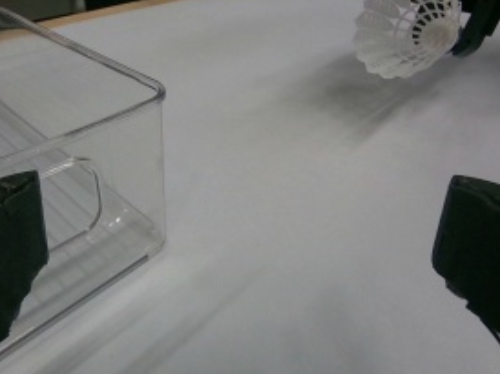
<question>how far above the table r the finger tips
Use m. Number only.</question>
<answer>0.073</answer>
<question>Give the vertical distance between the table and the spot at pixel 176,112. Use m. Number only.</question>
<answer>0.000</answer>
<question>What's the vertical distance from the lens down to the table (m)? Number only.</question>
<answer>0.142</answer>
